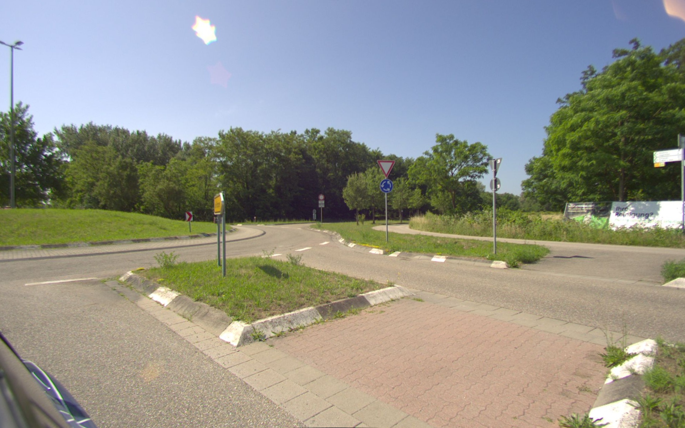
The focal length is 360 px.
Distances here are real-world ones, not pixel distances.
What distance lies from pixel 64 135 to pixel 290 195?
49807 millimetres

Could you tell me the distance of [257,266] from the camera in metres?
8.57

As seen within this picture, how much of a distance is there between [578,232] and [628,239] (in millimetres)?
1976

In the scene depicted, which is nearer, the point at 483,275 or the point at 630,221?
the point at 483,275

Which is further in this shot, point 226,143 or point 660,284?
point 226,143

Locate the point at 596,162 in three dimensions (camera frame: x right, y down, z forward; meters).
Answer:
(11.73, -2.22, 16.11)

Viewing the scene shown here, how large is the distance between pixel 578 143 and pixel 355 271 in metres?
15.1

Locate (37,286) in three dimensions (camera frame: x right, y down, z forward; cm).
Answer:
(-652, 157, 774)

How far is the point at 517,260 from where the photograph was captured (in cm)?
964

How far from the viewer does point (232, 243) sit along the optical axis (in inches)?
722

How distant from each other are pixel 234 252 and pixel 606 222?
17.5 meters

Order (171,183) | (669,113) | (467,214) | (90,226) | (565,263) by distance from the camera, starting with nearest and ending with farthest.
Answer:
1. (565,263)
2. (669,113)
3. (90,226)
4. (467,214)
5. (171,183)

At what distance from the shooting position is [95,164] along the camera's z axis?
2042 inches

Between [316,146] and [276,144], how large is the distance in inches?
420

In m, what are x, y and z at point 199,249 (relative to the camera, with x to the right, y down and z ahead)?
(-6.00, 1.57, 15.50)

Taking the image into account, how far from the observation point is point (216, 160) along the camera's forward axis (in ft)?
167

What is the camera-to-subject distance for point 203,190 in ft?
191

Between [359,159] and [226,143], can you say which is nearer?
[226,143]

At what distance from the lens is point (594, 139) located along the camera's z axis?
17.0 metres

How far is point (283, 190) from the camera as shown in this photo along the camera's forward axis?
5568 centimetres

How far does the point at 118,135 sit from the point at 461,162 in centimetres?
7569

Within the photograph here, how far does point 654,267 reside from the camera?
27.8 ft

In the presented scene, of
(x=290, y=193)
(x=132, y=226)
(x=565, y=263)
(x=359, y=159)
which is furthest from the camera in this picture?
(x=359, y=159)
